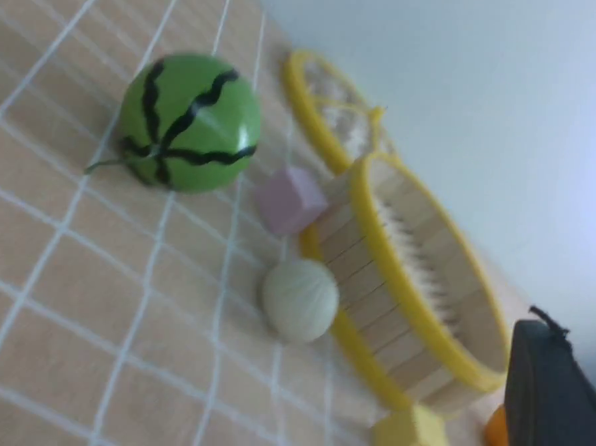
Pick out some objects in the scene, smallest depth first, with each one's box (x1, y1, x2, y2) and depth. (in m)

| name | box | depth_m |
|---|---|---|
| green striped watermelon | [87, 54, 261, 192] | 0.309 |
| white ball | [261, 260, 339, 343] | 0.363 |
| wooden basket | [301, 152, 509, 414] | 0.409 |
| yellow round frame | [299, 152, 510, 409] | 0.418 |
| pink cube | [255, 166, 328, 236] | 0.422 |
| yellow round frame | [283, 50, 394, 175] | 0.596 |

